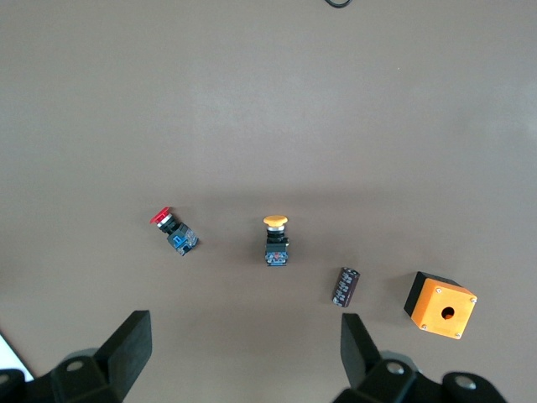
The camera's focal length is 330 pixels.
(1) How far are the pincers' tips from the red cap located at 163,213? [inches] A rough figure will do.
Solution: The distance from the fingertips to the red cap located at 163,213 is 15 in.
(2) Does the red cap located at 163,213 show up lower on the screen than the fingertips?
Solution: No.
